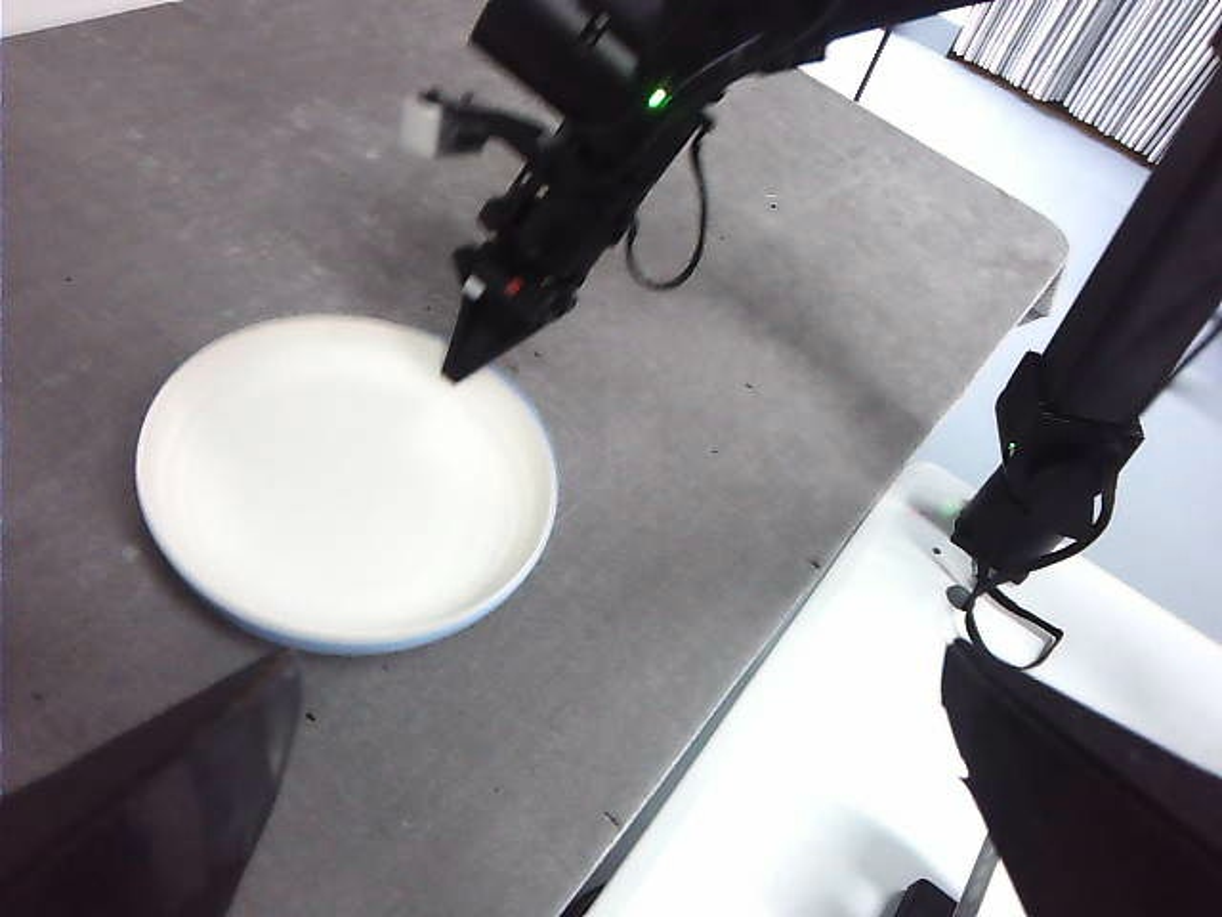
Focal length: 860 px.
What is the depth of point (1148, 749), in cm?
8.9
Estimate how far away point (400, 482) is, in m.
0.520
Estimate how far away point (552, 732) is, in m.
0.459
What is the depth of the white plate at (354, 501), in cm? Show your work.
Physical size: about 22.8 cm
Edges: (138, 484), (556, 484)
Size in pixels = 556 - 138 = 418 px
Depth = focal length * physical size / size in pixels = 860 * 22.8 / 418 = 46.9 cm
